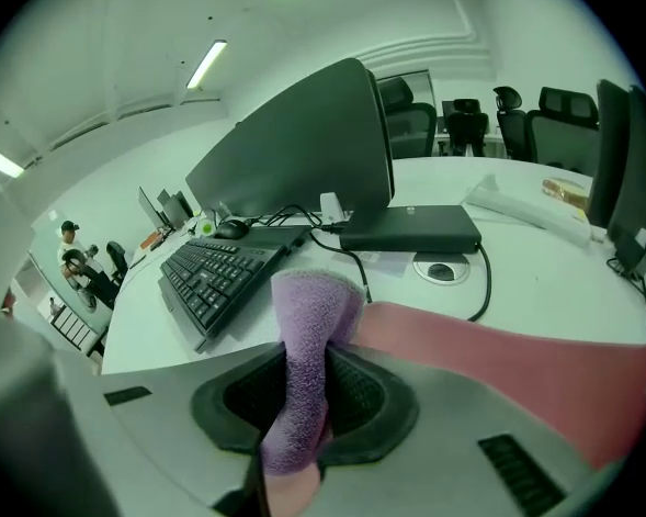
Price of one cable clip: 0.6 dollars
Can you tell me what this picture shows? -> It shows a wide-angle view of an office with a gripper over a white desk that has a monitor, a keyboard, a mouse and a fuzzy purple item on it, with chairs and a person in the background.
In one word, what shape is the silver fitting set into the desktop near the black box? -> Round
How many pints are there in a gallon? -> Eight pints
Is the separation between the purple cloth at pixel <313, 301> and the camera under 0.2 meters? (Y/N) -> Y
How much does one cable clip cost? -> One cable clip costs 0.6 dollars.
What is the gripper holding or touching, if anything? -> It seems to be holding a fuzzy purple piece of cloth.
